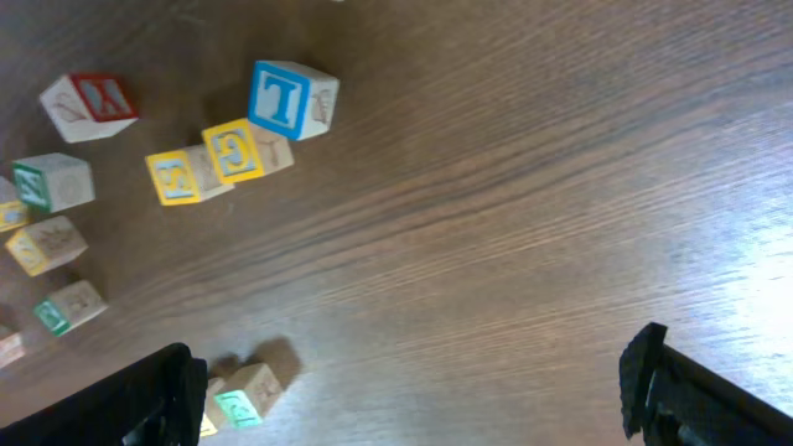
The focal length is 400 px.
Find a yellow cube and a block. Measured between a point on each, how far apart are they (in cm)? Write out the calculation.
Yellow cube: pixel (249, 150), depth ≈ 21.0 cm
Block: pixel (293, 91), depth ≈ 19.1 cm
Gap across the image ≈ 3.7 cm
Depth gap = 21.0 − 19.1 = 1.9 cm
Straight-line distance = √(gap across the image² + depth gap²) = √(3.7² + 1.9²) = 4.2 cm
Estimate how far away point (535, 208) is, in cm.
20.4
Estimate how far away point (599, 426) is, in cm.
23.5
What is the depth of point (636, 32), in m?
0.17
